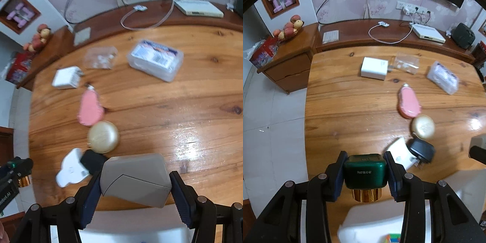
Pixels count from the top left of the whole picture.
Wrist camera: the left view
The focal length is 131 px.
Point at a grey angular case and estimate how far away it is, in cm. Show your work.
Pixel: (136, 180)
Edges: (102, 170), (171, 183)
Apparent size = √((171 - 102)² + (183 - 170)²) = 70 px
Physical size ≈ 5.6 cm
Distance from the camera = focal length · physical size / apparent size = 131 · 5.6 / 70 = 10.5 cm
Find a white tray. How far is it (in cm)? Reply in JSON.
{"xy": [177, 236], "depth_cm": 17.8}
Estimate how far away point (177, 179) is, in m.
0.098
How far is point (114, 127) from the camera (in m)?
0.205
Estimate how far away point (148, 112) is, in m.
0.211
